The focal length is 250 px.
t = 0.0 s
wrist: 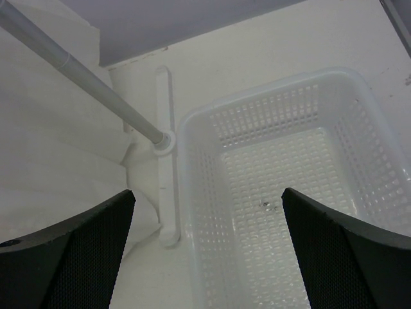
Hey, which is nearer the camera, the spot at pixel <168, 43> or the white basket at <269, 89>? white basket at <269, 89>
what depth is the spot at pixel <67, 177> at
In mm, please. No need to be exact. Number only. 362
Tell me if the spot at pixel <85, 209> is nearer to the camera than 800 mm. Yep
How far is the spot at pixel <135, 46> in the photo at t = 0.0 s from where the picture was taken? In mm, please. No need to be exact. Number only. 624
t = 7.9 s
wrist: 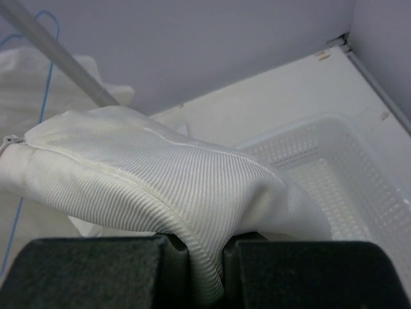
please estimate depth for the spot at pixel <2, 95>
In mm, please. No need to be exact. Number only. 382
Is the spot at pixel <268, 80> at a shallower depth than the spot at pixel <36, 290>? Nope
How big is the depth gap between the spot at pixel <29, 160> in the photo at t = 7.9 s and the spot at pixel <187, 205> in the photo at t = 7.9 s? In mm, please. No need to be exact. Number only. 24
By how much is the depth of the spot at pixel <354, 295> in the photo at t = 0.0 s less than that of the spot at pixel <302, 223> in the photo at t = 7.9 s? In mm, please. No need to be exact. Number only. 32
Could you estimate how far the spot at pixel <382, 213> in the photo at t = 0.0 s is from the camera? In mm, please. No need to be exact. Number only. 309
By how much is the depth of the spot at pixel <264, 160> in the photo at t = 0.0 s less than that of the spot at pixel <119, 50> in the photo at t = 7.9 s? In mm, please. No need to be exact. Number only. 169
